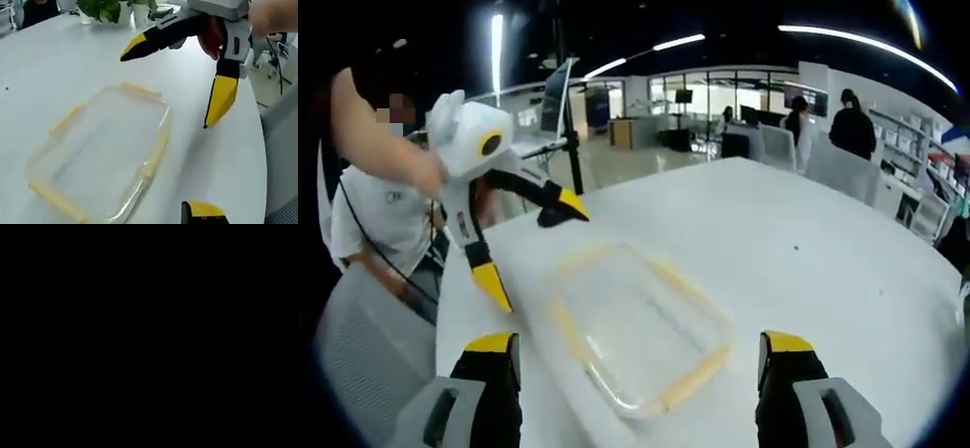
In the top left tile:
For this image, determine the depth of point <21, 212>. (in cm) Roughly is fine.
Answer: about 15 cm
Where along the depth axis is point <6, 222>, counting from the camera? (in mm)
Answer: about 131 mm
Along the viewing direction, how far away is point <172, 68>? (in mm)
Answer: about 456 mm
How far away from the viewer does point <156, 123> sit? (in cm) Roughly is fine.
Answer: about 30 cm
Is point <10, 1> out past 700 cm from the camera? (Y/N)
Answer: N
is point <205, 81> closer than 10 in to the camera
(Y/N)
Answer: N
